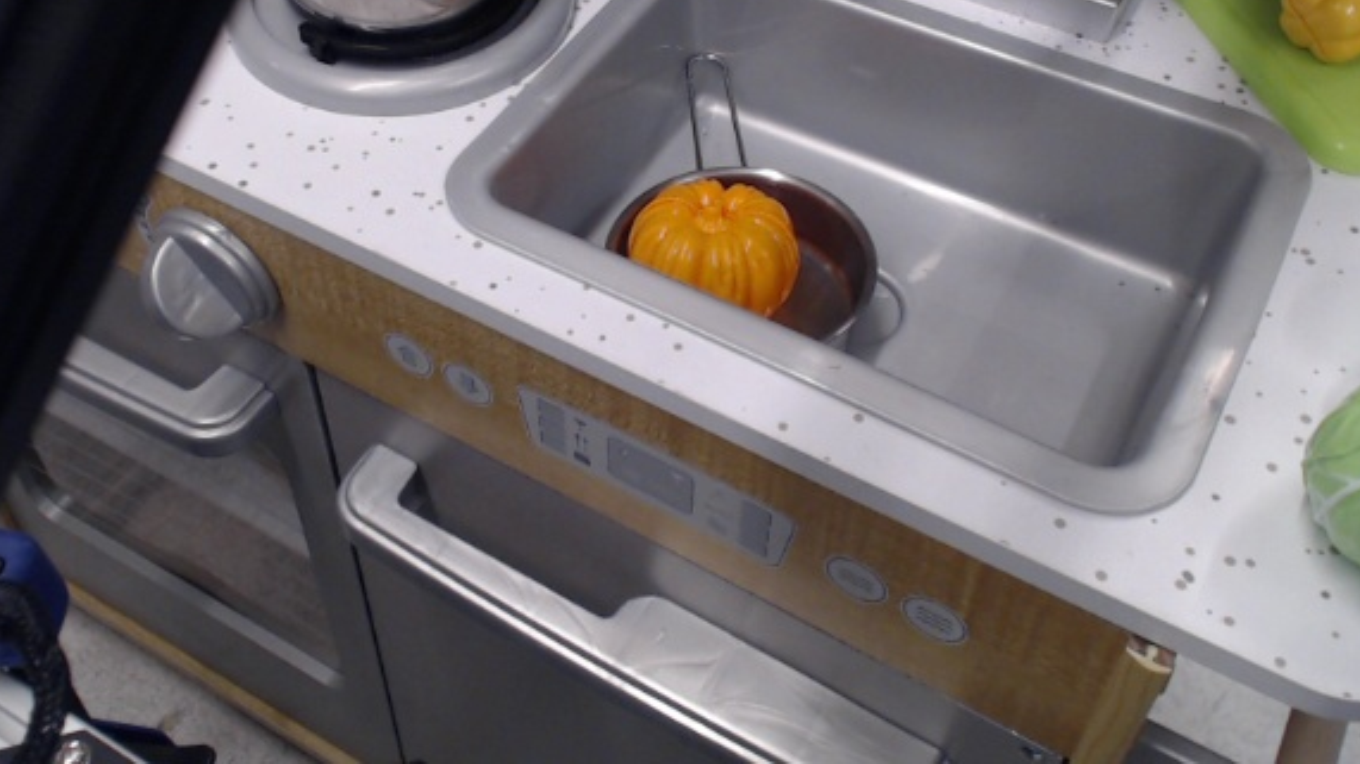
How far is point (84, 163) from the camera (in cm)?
17.1
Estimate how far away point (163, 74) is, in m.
0.172
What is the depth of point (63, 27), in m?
0.163
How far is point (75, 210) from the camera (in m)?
0.173
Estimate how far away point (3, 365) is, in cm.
17.7
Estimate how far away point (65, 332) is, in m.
0.182
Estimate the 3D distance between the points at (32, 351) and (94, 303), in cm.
0.9
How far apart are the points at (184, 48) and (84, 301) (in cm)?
3.5
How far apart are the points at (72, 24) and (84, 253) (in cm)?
3.1
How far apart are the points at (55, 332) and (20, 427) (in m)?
0.014
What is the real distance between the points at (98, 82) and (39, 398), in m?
0.045
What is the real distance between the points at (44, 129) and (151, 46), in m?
0.015
